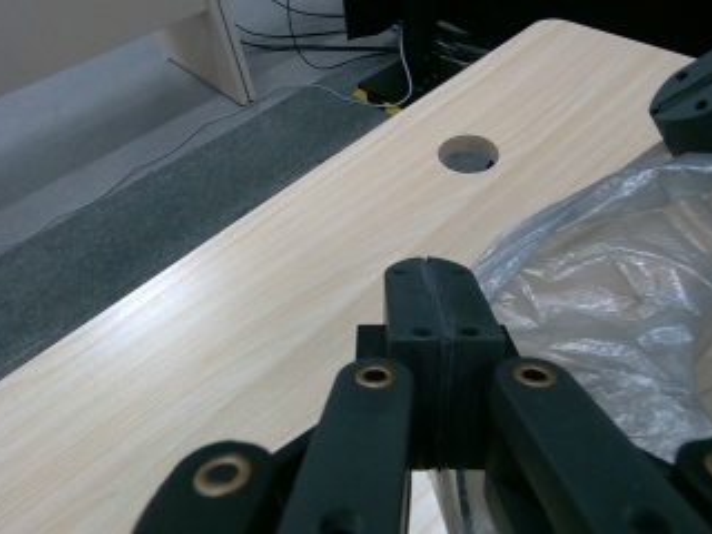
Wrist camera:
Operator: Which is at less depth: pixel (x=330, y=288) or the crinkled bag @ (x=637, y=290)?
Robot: the crinkled bag @ (x=637, y=290)
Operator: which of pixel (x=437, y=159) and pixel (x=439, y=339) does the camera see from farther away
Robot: pixel (x=437, y=159)
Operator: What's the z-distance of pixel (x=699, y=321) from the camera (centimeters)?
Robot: 12.8 centimetres
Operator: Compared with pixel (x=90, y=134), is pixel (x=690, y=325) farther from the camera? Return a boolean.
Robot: false
